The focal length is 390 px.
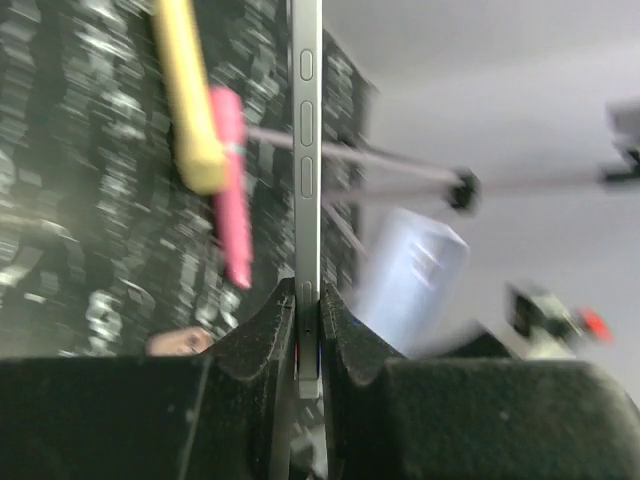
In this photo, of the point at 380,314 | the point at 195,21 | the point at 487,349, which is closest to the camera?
the point at 380,314

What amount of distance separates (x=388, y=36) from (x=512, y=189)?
42.8cm

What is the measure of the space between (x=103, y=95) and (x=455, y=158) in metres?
0.67

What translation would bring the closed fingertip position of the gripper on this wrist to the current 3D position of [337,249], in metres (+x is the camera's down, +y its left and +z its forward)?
(-0.006, -0.050, 0.621)

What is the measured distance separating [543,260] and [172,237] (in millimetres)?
640

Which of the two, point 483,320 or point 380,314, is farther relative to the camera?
point 483,320

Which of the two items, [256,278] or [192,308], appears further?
[256,278]

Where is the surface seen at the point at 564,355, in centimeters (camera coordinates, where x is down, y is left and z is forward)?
(9.3, -21.0, 32.3)

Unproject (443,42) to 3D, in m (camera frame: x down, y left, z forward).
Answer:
(-0.390, -0.254, 0.753)

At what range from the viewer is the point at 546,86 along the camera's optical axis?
755 mm

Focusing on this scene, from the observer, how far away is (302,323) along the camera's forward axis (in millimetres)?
125

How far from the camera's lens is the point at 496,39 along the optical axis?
2.413 feet

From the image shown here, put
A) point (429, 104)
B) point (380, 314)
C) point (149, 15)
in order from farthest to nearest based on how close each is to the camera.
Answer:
1. point (429, 104)
2. point (149, 15)
3. point (380, 314)

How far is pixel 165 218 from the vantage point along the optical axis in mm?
419

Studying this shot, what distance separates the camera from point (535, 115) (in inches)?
29.77

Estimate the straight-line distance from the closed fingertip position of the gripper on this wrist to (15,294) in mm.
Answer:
272

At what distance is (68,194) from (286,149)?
1.144 ft

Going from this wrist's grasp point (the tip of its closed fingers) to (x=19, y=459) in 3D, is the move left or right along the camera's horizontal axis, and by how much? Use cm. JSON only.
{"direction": "left", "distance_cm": 2.0}

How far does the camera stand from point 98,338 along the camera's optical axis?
354 mm

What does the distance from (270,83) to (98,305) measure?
398mm

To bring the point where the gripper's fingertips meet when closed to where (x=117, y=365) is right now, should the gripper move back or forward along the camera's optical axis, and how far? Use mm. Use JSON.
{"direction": "back", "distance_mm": 116}

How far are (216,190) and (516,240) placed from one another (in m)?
0.58

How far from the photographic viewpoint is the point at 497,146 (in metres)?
0.78

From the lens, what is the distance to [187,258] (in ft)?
1.46

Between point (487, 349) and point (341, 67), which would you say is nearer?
point (487, 349)

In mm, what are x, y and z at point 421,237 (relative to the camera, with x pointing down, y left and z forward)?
(-4, -79, 284)

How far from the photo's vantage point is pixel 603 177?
17.57 inches
